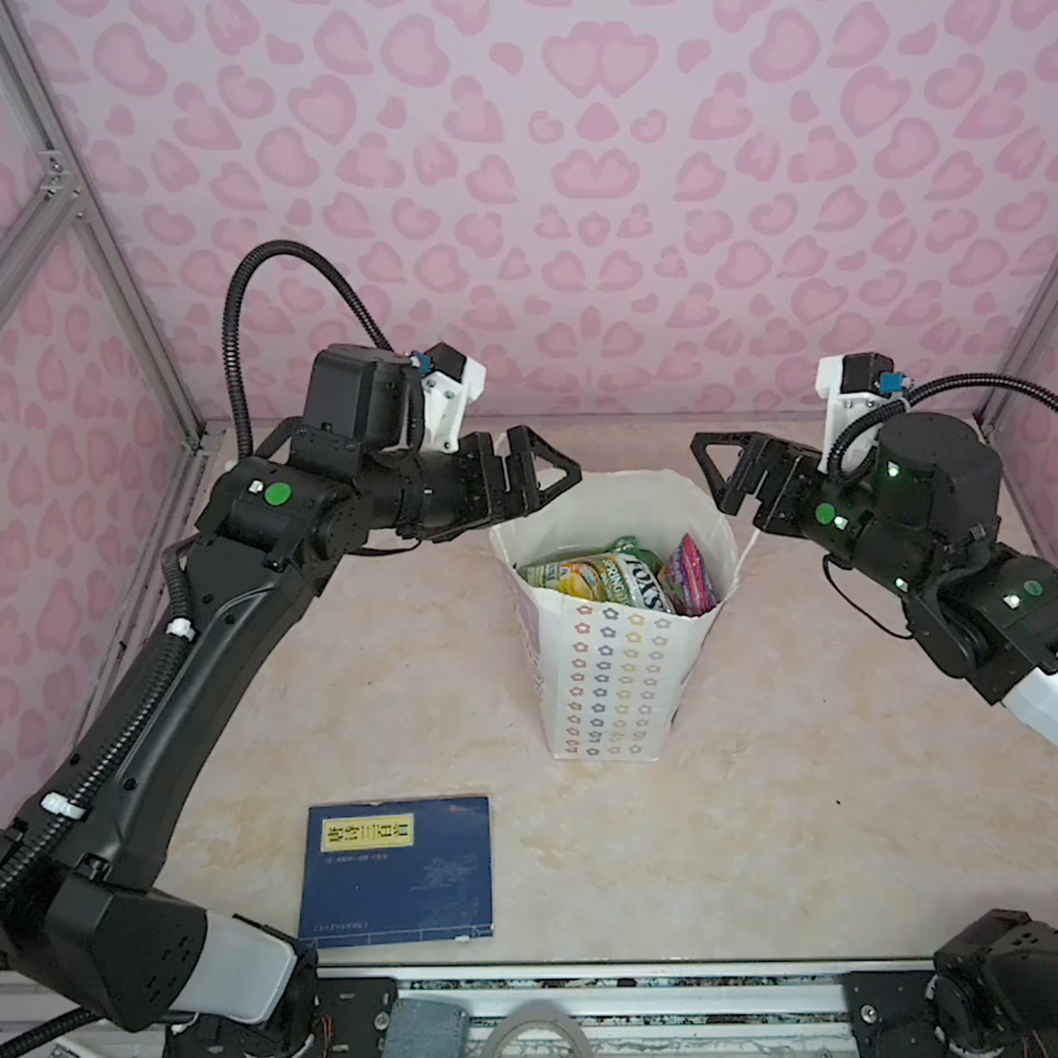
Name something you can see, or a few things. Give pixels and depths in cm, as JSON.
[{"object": "purple candy packet", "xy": [687, 587], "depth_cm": 79.5}, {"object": "green Fox's packet near bag", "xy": [609, 573], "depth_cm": 84.3}, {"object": "green Fox's spring tea packet", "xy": [632, 572], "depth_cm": 84.2}, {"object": "dark blue booklet", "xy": [422, 864], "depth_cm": 82.7}]
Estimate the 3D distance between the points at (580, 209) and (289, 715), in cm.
68.2
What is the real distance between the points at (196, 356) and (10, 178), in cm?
33.5
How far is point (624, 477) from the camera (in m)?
0.819
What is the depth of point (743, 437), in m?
0.619
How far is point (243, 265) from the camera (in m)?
0.537
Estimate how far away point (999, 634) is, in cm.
48.7
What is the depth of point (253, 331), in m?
1.140
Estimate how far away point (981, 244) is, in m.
1.057
